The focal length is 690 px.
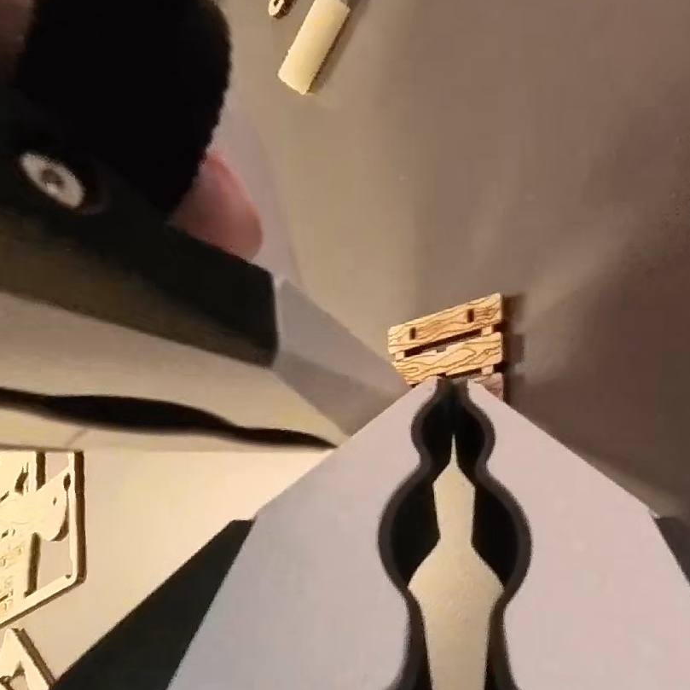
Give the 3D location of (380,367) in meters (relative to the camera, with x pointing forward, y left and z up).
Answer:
(0.137, -0.009, -0.005)

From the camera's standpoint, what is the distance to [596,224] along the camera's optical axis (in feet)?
0.460

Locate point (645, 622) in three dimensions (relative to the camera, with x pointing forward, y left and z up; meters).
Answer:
(0.071, -0.035, -0.032)

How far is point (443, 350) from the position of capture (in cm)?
16.1

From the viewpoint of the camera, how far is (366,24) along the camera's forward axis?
22.0 centimetres

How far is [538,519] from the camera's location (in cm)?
9.0

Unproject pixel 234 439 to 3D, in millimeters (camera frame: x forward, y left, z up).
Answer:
(136, 19, -19)

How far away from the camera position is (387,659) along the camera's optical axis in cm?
7.1

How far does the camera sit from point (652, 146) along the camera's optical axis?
0.135 meters

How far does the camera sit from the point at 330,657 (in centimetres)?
7.2

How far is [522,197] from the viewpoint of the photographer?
158 millimetres

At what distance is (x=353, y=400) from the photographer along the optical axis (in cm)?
13.0
